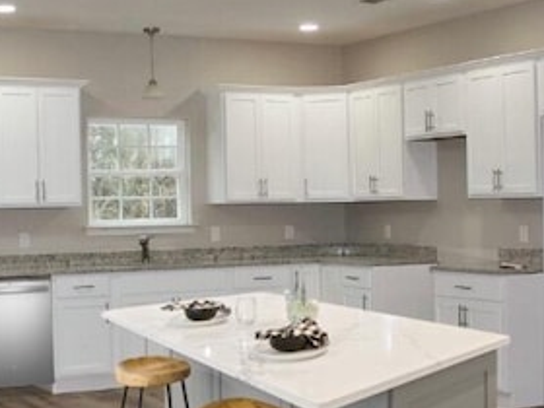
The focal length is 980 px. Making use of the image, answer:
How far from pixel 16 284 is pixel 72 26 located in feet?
6.70

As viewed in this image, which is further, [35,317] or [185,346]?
[35,317]

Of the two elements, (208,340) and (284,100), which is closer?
(208,340)

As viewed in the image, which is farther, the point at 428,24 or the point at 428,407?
the point at 428,24

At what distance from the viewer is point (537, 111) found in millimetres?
6423

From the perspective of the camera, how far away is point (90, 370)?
23.5 feet

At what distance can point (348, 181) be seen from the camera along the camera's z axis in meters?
8.21

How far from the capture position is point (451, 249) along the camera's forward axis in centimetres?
766

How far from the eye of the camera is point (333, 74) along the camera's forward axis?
29.4 feet

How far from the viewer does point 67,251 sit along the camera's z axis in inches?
306

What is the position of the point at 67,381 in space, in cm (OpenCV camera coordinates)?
(-150, 130, 711)

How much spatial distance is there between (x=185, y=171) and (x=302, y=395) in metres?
5.50

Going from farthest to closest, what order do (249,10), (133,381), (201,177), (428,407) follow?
(201,177)
(249,10)
(133,381)
(428,407)

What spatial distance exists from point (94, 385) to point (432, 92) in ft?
10.9

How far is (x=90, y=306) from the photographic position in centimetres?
718

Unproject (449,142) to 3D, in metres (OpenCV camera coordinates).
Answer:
(1.38, -0.48, 7.68)

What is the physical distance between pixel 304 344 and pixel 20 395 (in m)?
4.18

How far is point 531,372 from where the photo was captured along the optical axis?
6.37m

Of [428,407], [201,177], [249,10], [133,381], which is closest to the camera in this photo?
[428,407]

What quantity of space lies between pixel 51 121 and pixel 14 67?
1.95 feet

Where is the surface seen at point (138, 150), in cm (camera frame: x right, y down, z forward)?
(-112, -45, 817)

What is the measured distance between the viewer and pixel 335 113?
8221 millimetres

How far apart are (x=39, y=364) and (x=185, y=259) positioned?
56.3 inches
